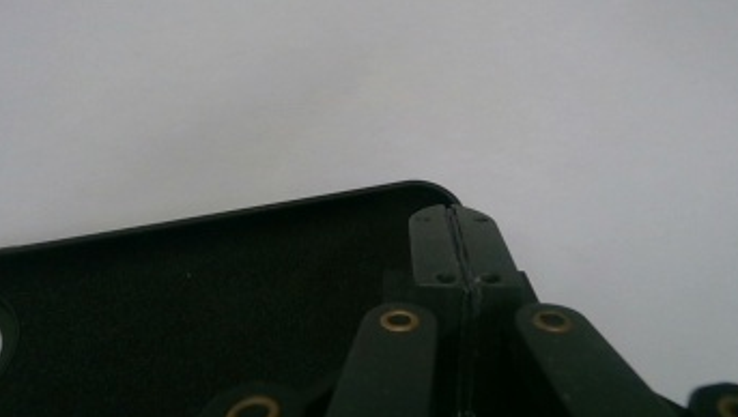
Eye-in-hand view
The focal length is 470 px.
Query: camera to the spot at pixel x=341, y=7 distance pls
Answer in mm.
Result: ~161 mm.
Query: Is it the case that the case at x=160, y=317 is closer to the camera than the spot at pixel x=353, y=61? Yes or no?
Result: Yes.
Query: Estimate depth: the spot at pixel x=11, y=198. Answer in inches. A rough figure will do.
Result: ~5 in.
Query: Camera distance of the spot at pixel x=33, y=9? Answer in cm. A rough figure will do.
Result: ~16 cm.
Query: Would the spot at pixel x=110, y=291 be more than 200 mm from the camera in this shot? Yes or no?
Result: No.
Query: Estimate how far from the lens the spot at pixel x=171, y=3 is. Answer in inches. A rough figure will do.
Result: ~6 in.
